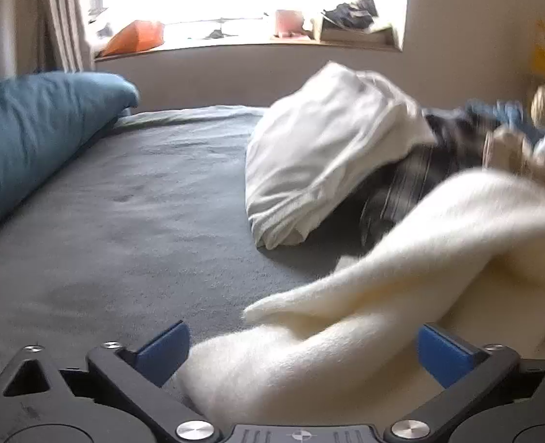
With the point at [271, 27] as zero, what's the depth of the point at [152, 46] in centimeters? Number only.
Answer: -41.0
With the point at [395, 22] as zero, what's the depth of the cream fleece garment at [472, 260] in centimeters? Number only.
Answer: -142.7
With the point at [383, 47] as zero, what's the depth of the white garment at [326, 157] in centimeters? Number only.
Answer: -108.2
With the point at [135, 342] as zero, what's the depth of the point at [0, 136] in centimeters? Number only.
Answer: 15.7
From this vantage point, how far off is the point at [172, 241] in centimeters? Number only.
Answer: 43.8
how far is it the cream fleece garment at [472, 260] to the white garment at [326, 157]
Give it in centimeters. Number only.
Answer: 26.2
